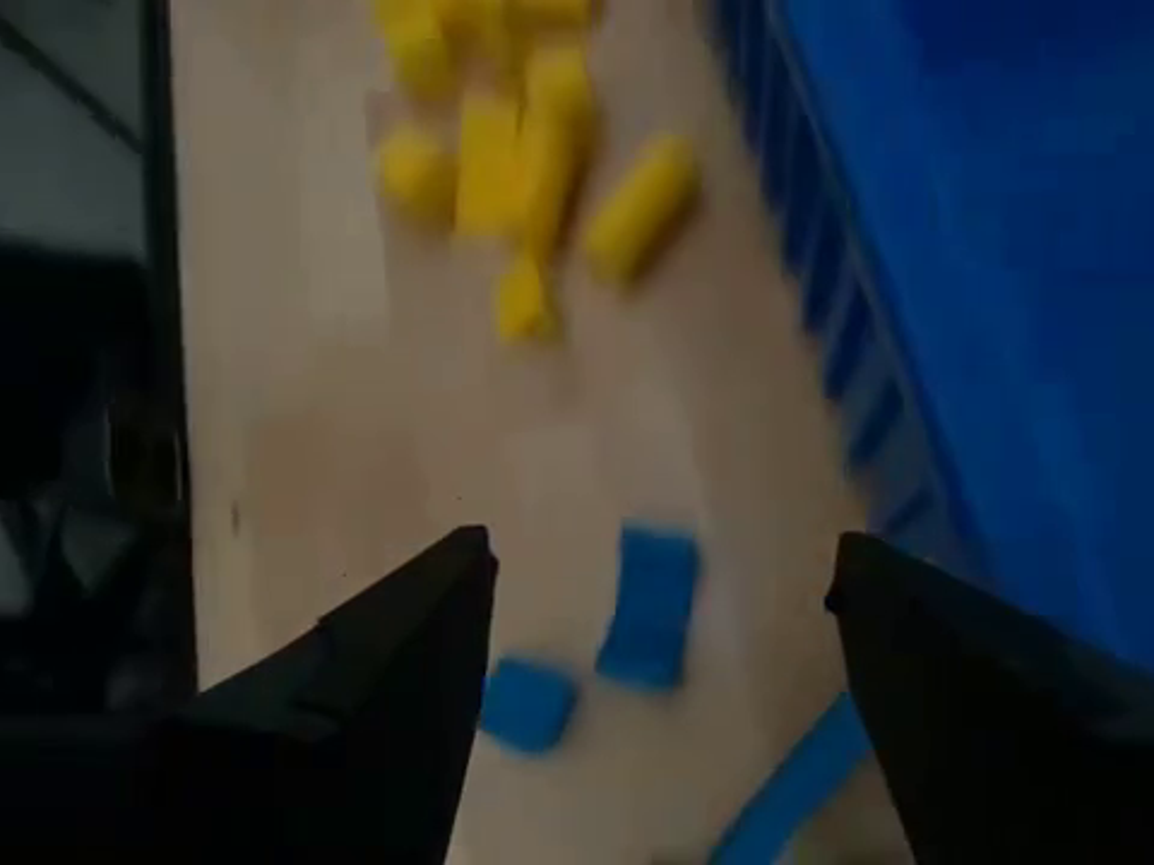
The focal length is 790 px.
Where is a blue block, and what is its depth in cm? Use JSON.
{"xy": [532, 693], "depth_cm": 29.7}
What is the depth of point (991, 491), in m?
0.157
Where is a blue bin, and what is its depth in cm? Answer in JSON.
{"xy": [1066, 224], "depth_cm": 33.6}
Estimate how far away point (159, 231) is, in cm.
43.6
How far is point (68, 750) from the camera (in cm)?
3.6
